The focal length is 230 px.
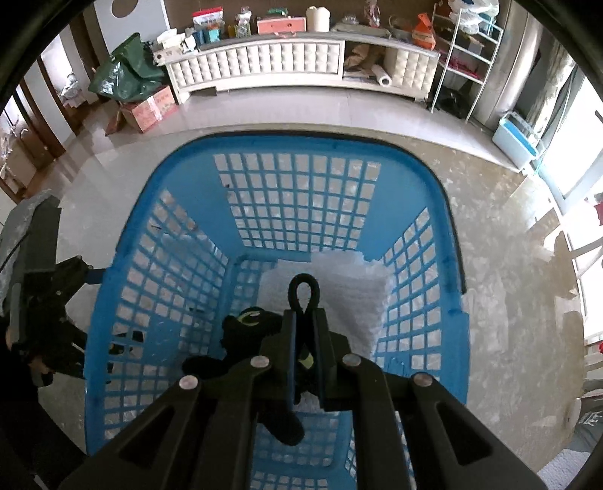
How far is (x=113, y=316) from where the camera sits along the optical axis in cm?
8.5

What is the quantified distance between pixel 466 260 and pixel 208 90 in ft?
5.718

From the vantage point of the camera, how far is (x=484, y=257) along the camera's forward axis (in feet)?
0.746

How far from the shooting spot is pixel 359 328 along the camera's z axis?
0.504 feet

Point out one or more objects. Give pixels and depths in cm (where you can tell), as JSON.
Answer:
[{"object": "blue basket", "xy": [151, 211], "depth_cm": 11.0}, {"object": "blue-white box", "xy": [516, 143]}, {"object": "black plush toy", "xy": [245, 324], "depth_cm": 13.5}, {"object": "cardboard box", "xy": [151, 109], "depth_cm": 98.0}, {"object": "green bag", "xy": [124, 75]}, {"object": "metal rack", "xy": [464, 57]}]

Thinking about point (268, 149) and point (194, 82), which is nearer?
point (268, 149)

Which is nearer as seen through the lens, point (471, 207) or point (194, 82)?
point (471, 207)

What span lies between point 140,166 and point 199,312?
0.325 m

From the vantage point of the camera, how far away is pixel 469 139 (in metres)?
0.993

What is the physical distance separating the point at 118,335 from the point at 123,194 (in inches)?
12.50

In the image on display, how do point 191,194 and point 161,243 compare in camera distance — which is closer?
point 161,243

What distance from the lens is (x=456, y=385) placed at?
69mm

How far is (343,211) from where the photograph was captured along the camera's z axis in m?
0.165

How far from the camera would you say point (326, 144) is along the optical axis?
0.402ft

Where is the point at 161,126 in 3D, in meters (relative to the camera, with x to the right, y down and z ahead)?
(-0.884, -0.806, 1.058)

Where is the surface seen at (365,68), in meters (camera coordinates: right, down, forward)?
(0.401, -1.223, 1.083)

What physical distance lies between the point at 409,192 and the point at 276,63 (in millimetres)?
1388

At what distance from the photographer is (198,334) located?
0.536ft
